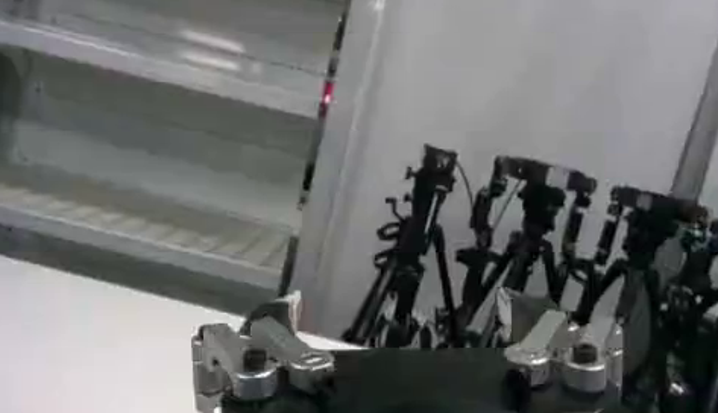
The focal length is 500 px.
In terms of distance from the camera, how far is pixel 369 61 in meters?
1.49

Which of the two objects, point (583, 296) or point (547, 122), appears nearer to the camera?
point (583, 296)

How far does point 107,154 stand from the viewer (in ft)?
4.75

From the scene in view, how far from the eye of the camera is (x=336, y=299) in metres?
1.53

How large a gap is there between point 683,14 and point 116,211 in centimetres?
168.5

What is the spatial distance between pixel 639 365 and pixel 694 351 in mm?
128

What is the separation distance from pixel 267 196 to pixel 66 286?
2.599 ft

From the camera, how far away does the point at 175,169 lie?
4.718 ft

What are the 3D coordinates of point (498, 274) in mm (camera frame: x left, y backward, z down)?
(-328, -1161, 158)

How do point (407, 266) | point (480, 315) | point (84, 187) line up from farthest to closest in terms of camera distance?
point (84, 187)
point (480, 315)
point (407, 266)

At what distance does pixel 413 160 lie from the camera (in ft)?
4.97

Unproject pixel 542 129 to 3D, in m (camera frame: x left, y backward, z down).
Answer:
(-0.571, -1.522, -0.237)

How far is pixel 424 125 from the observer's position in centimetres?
152.0

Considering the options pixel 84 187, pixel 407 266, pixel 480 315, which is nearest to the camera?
pixel 407 266

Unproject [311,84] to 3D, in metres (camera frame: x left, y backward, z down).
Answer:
(0.128, -1.401, -0.338)

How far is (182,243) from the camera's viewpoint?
3.712 ft

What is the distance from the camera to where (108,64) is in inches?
40.64

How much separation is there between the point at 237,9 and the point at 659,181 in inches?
54.36

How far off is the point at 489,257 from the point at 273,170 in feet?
2.11

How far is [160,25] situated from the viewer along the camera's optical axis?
1.41 m

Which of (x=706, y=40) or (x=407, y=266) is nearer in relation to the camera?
(x=407, y=266)

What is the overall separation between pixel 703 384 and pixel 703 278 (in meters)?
0.25

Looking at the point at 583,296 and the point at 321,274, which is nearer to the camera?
the point at 583,296
